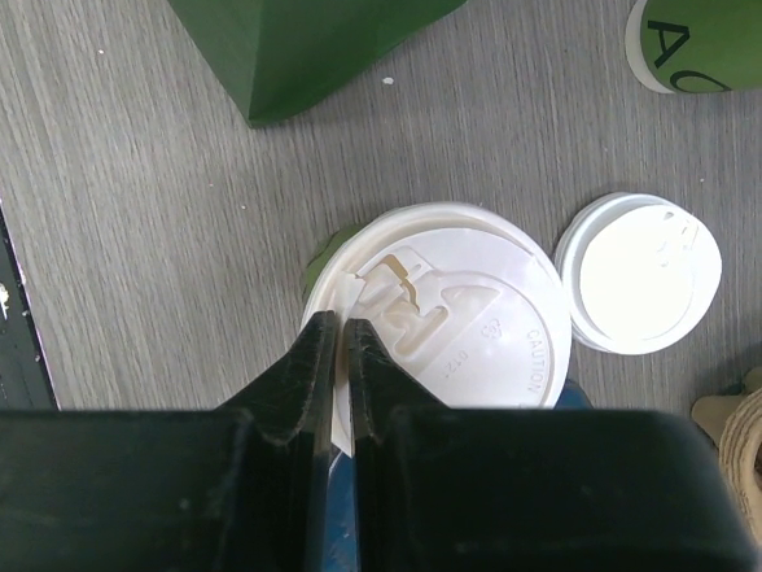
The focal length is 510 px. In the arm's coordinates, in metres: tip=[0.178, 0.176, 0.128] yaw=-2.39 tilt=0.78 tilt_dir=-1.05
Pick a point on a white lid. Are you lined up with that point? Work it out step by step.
White lid: pixel (639, 262)
Where the gripper would land if lowered straight down: (294, 275)
Error right in the image ≈ 0.181 m
Error up in the image ≈ 0.006 m
Image right, in the arm's axes = (cos(yaw), sin(yaw)) = (cos(-2.39), sin(-2.39)) = (-0.731, -0.683)
Image up, in the arm's axes = (-sin(yaw), cos(yaw)) = (0.683, -0.731)
Move = error right × image right + error up × image up = 0.181 × (-0.731, -0.683) + 0.006 × (0.683, -0.731) = (-0.128, -0.128) m
New position = tip + move = (0.178, 0.176) + (-0.128, -0.128) = (0.050, 0.048) m
Distance to move = √((-0.128)² + (-0.128)²) = 0.181 m
Lined up (within 0.02 m)? 0.181 ≥ 0.02, so no
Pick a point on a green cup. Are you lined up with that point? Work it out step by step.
Green cup: pixel (693, 27)
Where the gripper would land if lowered straight down: (294, 275)
Error right in the image ≈ 0.178 m
Error up in the image ≈ 0.119 m
Image right, in the arm's axes = (cos(yaw), sin(yaw)) = (cos(-2.39), sin(-2.39)) = (-0.731, -0.683)
Image up, in the arm's axes = (-sin(yaw), cos(yaw)) = (0.683, -0.731)
Move = error right × image right + error up × image up = 0.178 × (-0.731, -0.683) + 0.119 × (0.683, -0.731) = (-0.049, -0.209) m
New position = tip + move = (0.178, 0.176) + (-0.049, -0.209) = (0.129, -0.033) m
Distance to move = √((-0.049)² + (-0.209)²) = 0.215 m
Lined up (within 0.02 m)? 0.215 ≥ 0.02, so no
